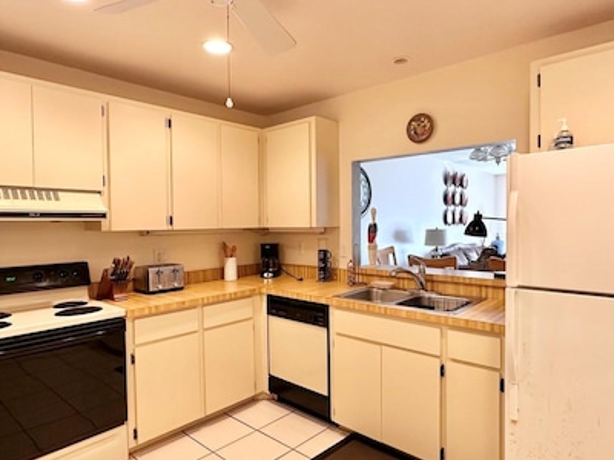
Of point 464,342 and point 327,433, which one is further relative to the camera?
point 327,433

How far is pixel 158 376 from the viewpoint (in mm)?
2422

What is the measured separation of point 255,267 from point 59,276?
5.62ft

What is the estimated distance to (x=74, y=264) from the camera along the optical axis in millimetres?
2564

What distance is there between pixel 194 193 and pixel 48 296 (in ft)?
3.80

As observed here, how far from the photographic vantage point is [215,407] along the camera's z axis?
107 inches

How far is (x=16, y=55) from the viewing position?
241cm

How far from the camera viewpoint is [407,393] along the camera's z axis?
7.27 ft

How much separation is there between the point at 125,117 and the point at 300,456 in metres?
2.44

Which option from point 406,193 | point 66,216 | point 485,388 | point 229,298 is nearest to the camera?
point 485,388

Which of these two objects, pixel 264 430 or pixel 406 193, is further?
pixel 406 193

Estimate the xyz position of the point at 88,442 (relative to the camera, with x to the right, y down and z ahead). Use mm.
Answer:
(-1203, 1177, 2130)

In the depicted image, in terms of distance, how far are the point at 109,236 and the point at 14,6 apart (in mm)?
1446

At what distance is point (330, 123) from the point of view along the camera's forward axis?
3235mm

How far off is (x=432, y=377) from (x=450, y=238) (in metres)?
4.49

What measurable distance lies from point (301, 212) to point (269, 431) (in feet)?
5.38

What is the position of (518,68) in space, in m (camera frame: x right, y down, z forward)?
(1.28, -0.97, 2.32)

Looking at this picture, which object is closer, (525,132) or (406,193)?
(525,132)

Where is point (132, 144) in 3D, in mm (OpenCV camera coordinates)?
(-1174, -571, 2627)

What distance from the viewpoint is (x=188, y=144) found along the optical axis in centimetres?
292

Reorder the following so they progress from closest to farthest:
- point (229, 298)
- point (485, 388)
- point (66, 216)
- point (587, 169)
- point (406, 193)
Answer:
point (587, 169), point (485, 388), point (66, 216), point (229, 298), point (406, 193)

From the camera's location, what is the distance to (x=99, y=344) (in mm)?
2158

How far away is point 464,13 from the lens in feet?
6.39
